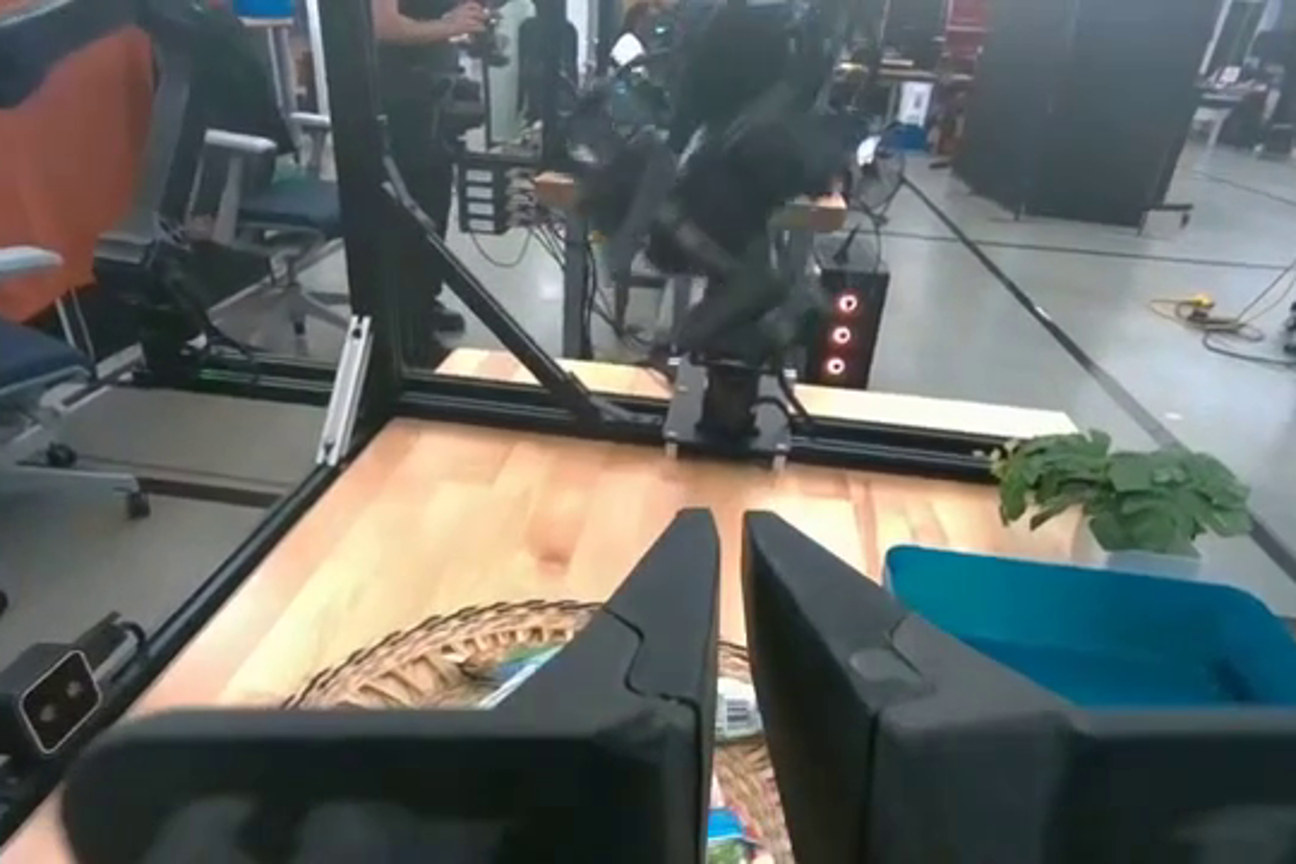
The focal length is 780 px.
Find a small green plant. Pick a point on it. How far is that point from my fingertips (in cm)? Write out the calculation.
Where the fingertips would meet: at (733, 564), depth: about 10.9 cm
Small green plant: at (1165, 495), depth: about 54.7 cm
Ahead = object depth - fingertip depth = 54.7 - 10.9 = 43.8 cm
Right of the fingertips: about 34.9 cm
Down from the fingertips: about 2.6 cm
Straight-line distance = sqrt(ahead^2 + right^2 + down^2) = sqrt(43.8^2 + 34.9^2 + 2.6^2) = 56.1 cm
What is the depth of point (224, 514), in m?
2.038
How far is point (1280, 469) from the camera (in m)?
2.909
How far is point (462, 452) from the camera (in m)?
0.775
